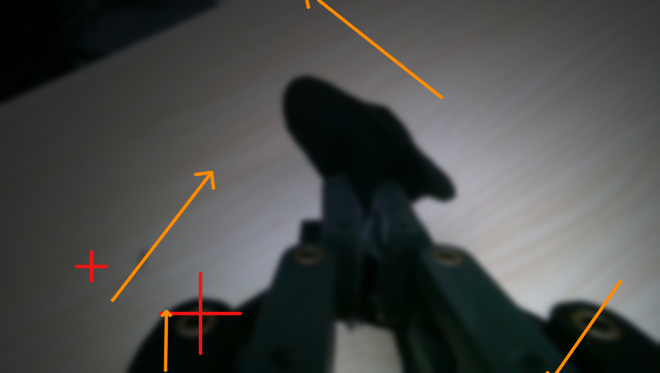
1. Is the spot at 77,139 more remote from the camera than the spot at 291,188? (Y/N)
Y.
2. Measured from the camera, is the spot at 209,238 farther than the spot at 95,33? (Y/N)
N.
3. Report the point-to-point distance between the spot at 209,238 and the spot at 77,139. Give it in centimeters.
16.3 centimeters.
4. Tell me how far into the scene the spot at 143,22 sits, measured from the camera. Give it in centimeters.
134.4 centimeters.
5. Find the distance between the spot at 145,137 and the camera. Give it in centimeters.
28.0 centimeters.
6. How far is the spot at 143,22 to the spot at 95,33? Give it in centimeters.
20.1 centimeters.
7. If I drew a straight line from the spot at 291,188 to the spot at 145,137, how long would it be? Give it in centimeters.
13.8 centimeters.
